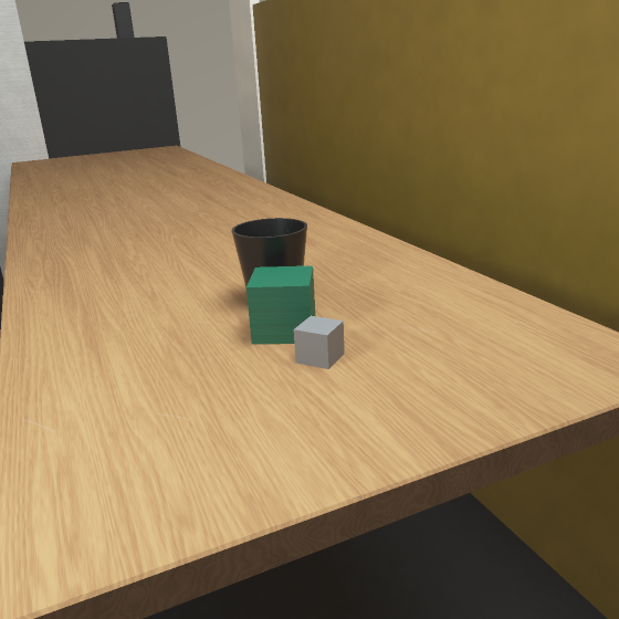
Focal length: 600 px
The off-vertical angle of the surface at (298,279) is 90°.
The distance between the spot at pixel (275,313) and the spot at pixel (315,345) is 2.4 inches.
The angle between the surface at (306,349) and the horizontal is 90°.
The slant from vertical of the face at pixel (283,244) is 8°.
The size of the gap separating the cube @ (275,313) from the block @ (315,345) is 0.4 inches.
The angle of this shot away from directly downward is 68°.
